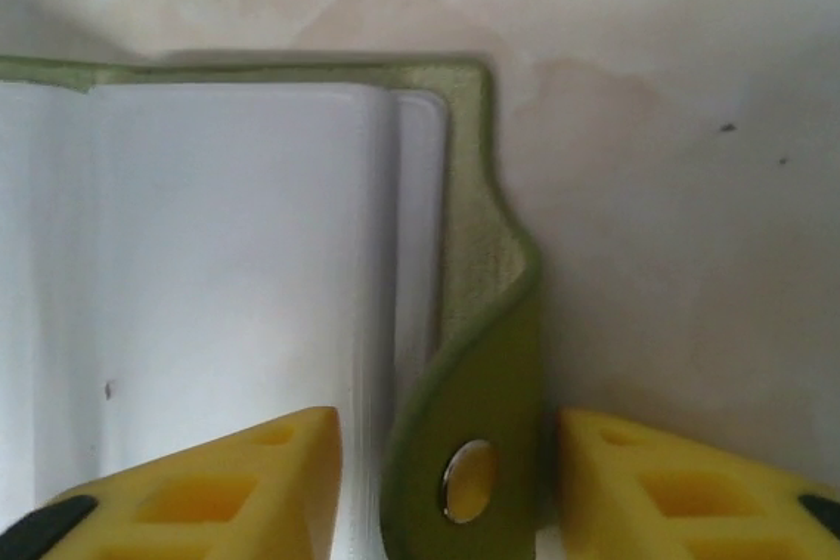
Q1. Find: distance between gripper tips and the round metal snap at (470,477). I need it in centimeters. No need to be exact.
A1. 2

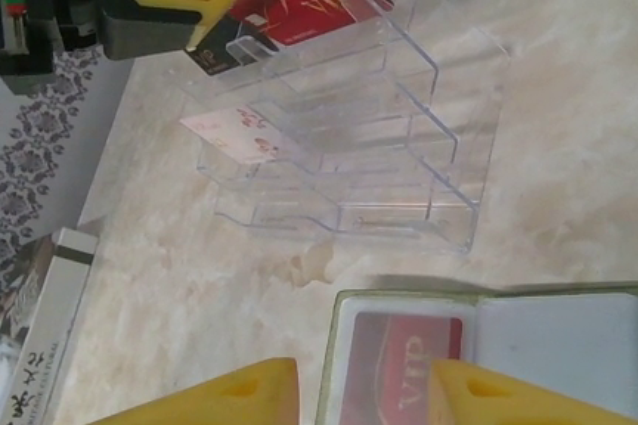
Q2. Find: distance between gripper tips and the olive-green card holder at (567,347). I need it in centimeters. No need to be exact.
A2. 14

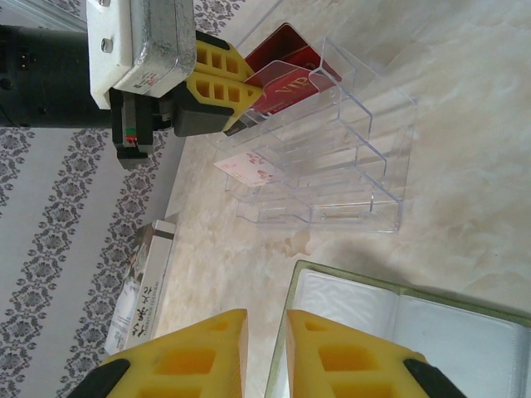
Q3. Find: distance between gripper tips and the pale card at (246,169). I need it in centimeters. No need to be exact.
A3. 26

